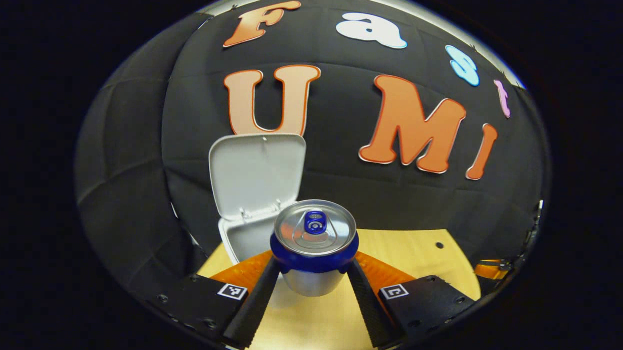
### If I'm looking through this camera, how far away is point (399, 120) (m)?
Roughly 0.395 m

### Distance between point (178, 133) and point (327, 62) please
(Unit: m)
Roughly 0.619 m

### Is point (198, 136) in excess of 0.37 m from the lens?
Yes

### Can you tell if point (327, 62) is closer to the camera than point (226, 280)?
No

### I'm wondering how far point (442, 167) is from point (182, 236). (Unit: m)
Roughly 1.288 m

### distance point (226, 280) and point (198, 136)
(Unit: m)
Roughly 0.620 m

